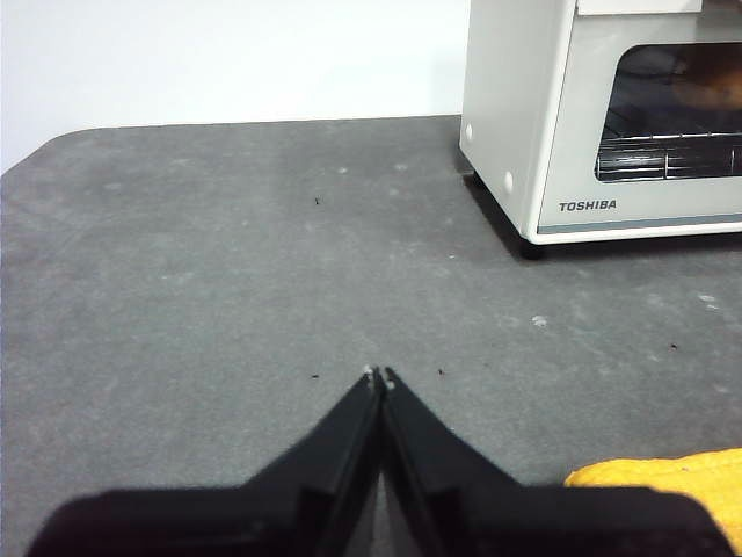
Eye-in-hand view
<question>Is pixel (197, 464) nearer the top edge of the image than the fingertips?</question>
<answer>No.</answer>
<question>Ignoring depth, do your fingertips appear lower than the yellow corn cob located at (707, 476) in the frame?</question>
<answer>No.</answer>
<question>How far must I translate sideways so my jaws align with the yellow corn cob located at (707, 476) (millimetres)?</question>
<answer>127 millimetres to the right.</answer>
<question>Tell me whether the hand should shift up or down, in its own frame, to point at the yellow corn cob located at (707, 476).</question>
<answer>Down.</answer>
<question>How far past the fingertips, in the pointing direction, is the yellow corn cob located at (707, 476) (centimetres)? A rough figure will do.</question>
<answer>6 centimetres.</answer>
